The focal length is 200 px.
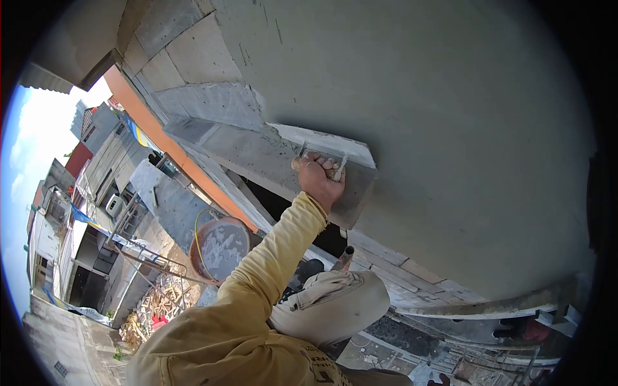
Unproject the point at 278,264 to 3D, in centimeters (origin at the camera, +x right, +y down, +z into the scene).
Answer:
(-3.7, 10.0, 30.7)

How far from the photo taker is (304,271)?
0.707 meters

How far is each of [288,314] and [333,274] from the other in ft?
0.449

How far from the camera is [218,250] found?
0.695 m

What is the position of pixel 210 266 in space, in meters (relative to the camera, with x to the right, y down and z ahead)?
(-0.348, 0.246, 0.676)

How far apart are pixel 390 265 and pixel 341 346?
0.489 meters

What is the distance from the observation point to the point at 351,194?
16.33 inches

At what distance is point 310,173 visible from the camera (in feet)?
1.168

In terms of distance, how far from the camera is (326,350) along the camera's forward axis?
1.873 feet

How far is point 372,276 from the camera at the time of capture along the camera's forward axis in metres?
0.387

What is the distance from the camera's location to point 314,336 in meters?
0.370

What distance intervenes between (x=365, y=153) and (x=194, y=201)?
1.049 metres

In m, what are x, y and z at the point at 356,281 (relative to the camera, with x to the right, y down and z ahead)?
(0.114, 0.164, 0.376)

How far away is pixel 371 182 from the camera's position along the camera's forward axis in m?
0.420

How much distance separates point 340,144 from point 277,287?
0.284 meters

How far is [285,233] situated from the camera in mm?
326
